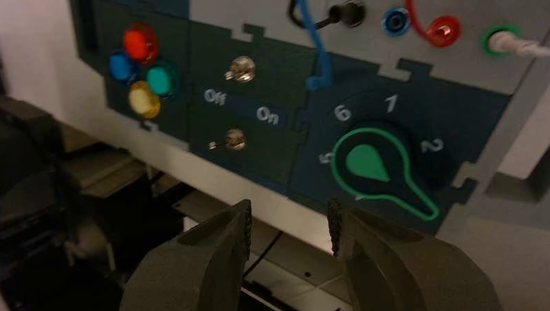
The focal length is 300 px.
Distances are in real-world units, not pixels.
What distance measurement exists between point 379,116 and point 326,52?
4.8 cm

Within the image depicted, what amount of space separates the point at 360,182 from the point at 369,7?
0.308 ft

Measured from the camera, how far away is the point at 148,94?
25.2cm

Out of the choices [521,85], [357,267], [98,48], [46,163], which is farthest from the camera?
[46,163]

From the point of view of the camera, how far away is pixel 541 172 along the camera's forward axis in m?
0.155

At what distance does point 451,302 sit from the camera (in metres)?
0.069

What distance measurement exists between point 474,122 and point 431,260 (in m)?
0.105

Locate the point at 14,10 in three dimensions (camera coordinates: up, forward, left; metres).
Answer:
(0.238, 0.476, 0.425)

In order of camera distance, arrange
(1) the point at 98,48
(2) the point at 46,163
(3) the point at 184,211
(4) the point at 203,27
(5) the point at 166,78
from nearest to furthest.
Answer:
(4) the point at 203,27, (5) the point at 166,78, (1) the point at 98,48, (2) the point at 46,163, (3) the point at 184,211

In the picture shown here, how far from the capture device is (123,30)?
0.806 ft

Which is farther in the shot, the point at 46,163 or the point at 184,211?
the point at 184,211

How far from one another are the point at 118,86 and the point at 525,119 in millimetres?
302

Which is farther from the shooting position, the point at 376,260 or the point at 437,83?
the point at 437,83

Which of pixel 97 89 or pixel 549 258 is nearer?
pixel 549 258

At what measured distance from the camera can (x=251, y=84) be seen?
20.5 cm

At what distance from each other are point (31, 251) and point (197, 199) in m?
0.283

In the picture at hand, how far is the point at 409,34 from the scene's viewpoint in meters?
0.149

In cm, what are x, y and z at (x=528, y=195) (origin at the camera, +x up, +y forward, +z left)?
(-2.1, 15.5, -13.3)

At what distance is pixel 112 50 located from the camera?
0.261 meters

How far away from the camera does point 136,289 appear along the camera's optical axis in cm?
6.8

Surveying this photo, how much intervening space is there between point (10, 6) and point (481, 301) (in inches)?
27.26

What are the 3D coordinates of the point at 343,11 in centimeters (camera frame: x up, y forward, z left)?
(7.2, 14.8, -3.5)

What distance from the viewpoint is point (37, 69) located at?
51.1cm
